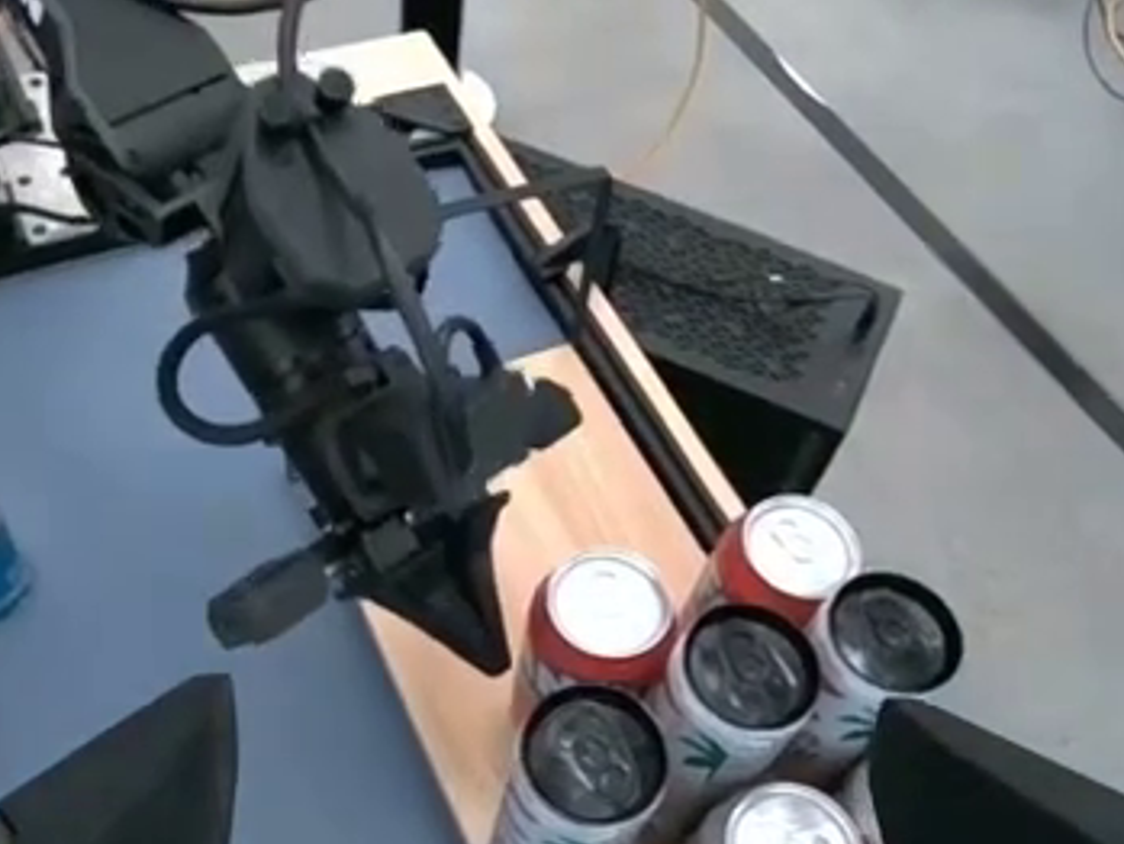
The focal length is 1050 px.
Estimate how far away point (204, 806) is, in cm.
9.2
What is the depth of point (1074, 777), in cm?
8.5
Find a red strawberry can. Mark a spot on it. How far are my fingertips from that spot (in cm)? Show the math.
Where the fingertips would meet: at (568, 748), depth ≈ 10.9 cm
Red strawberry can: at (600, 623), depth ≈ 42.7 cm
Ahead = object depth - fingertip depth = 42.7 - 10.9 = 31.8 cm
Right of the fingertips ≈ 4.4 cm
Down from the fingertips ≈ 0.3 cm
Total distance = √(ahead² + right² + down²) = √(31.8² + 4.4² + 0.3²) = 32.1 cm
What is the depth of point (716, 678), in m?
0.41
